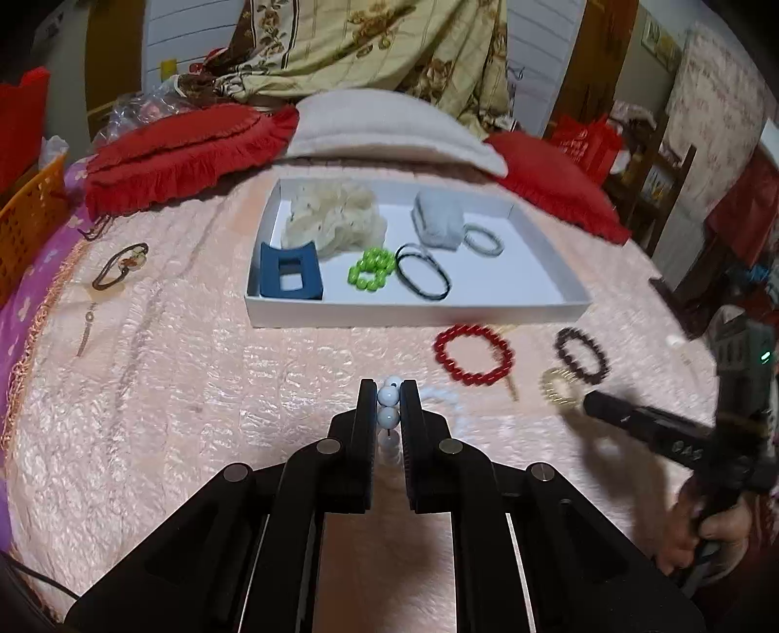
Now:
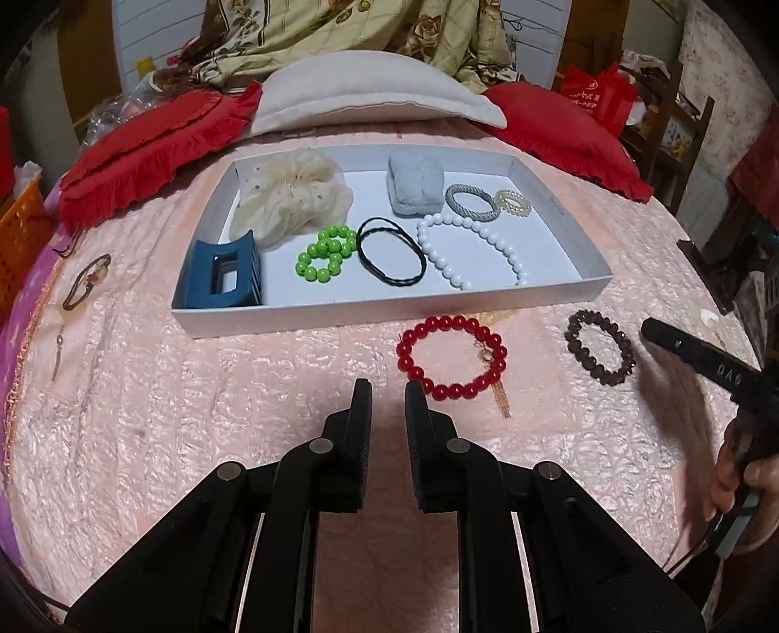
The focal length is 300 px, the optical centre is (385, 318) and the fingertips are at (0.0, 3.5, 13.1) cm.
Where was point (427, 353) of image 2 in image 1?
[456, 350]
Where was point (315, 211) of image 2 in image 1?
[362, 234]
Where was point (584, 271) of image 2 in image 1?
[569, 298]
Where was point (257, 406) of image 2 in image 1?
[325, 384]
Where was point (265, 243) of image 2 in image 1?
[320, 254]
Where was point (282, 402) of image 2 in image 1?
[346, 382]
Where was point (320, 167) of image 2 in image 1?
[363, 197]
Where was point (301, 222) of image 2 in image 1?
[349, 241]
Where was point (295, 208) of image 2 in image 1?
[347, 228]
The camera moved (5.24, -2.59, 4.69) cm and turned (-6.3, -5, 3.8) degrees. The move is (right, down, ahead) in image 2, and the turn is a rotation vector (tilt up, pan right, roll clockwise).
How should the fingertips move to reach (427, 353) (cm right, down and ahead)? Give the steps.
Match in image 1: (456, 350)
Lens distortion: small
With the camera's turn undone = (456, 350) rotated by (6.3, 5, -3.8) degrees = (485, 312)
Disparity in x = 485 − 427 = 58 px
Pixels from centre = 485 − 385 = 100 px
Depth = (focal length × move right − pixels from centre × move ahead) ÷ disparity = (300 × 5.24 − 100 × 4.69) ÷ 58 = (1572 − 469) ÷ 58 = 1103 ÷ 58 = 19.0 cm
Right of the camera = (x − centre x) × depth ÷ focal length = (427 − 385) × 19.0 ÷ 300 = 2.7 cm
Down from the camera = (y − centre y) × depth ÷ focal length = (353 − 318) × 19.0 ÷ 300 = 2.2 cm
Offset = (right, down, depth) − fingertips = (2.7, 2.2, 19.0) − (0.0, 3.5, 13.1) = (2.7, -1.3, 5.9) cm
Between the fingers? no
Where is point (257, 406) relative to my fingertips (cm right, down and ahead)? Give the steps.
Match in image 1: (325, 384)
Lens distortion: too large to triangulate
Estimated depth ≈ 15.9 cm
Right of the camera ≈ -7.4 cm
Down from the camera ≈ 5.1 cm
Offset = (right, down, depth) − fingertips = (-7.4, 5.1, 15.9) − (0.0, 3.5, 13.1) = (-7.4, 1.6, 2.8) cm
Between the fingers? no
